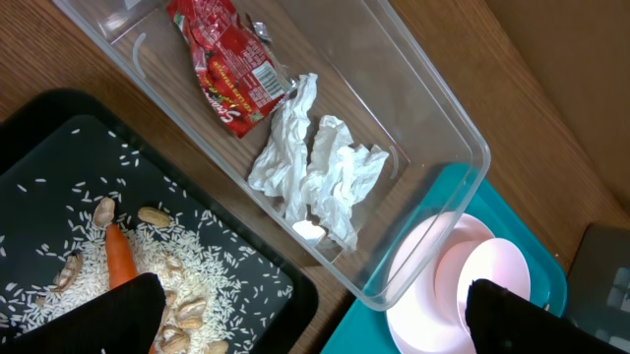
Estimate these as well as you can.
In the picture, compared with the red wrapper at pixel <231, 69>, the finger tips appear lower.
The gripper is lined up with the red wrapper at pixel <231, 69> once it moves 7.4cm to the left and 3.5cm up.
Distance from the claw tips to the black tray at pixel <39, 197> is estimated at 25.8cm.
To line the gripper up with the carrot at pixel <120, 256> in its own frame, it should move 15.0cm to the left and 9.0cm down.
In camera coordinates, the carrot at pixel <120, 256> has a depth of 24.5cm.
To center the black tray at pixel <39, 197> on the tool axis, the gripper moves 21.2cm to the left and 4.8cm down.
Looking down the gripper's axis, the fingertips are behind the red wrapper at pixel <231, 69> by 22.4cm.
